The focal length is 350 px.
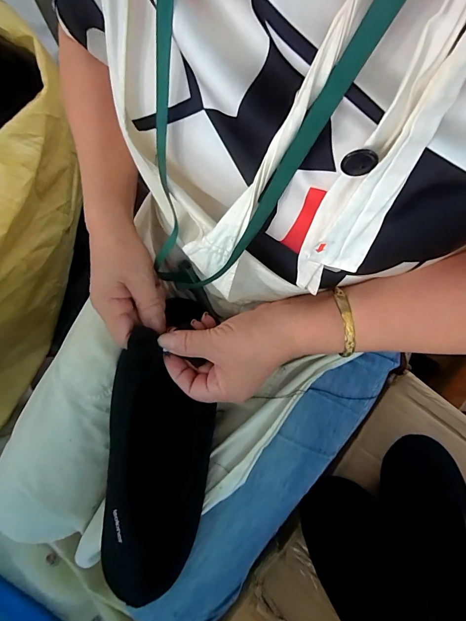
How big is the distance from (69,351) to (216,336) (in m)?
0.18

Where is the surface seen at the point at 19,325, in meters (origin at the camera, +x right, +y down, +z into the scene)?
(-0.380, 0.027, 0.619)

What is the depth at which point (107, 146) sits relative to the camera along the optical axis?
0.33m

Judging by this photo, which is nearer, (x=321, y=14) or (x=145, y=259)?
(x=321, y=14)

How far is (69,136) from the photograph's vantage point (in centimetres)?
58.9

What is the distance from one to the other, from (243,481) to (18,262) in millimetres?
469

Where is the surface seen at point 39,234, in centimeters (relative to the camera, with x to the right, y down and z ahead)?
(-31.6, -12.4, 56.8)

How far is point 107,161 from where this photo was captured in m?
0.33

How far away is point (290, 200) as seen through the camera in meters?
0.20

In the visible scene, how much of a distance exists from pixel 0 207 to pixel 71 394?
0.29m

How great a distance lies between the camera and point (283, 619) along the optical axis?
431 mm

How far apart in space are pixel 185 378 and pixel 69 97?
291 millimetres

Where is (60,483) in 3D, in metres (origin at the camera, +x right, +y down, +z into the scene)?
(-0.167, 0.167, 0.335)

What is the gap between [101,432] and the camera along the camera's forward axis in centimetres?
35.2

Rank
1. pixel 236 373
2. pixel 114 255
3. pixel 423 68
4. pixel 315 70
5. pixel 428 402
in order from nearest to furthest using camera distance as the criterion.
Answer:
pixel 423 68 < pixel 315 70 < pixel 236 373 < pixel 114 255 < pixel 428 402

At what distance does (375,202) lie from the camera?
0.16m

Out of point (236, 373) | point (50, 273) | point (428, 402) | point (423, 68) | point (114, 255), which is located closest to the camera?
point (423, 68)

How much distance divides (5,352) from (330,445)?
59.8 cm

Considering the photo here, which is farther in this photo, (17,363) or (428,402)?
(17,363)

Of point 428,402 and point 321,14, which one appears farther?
point 428,402

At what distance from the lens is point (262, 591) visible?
0.45 meters

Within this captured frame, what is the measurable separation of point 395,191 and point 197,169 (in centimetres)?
12.9

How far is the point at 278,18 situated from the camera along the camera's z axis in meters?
0.14
